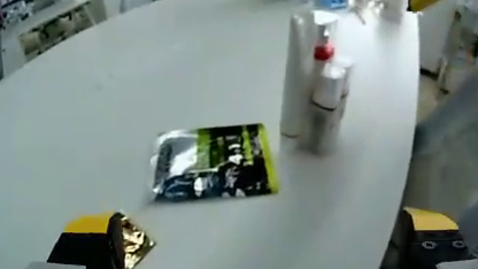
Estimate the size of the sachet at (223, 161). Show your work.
Physical size ~ 15.7 cm
Edge pixels: (152, 166), (271, 158)
Size in the image = sqrt((271 - 152)**2 + (166 - 158)**2) = 119 px
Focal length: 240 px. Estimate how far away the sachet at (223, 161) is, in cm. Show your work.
Distance = focal length * physical size / size in the image = 240 * 15.7 / 119 = 31.7 cm
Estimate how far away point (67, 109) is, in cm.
39.8
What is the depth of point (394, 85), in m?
0.44
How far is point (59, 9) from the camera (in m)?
1.72
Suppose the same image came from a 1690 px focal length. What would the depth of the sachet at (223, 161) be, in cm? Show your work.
Distance = focal length * physical size / size in the image = 1690 * 15.7 / 119 = 223.0 cm
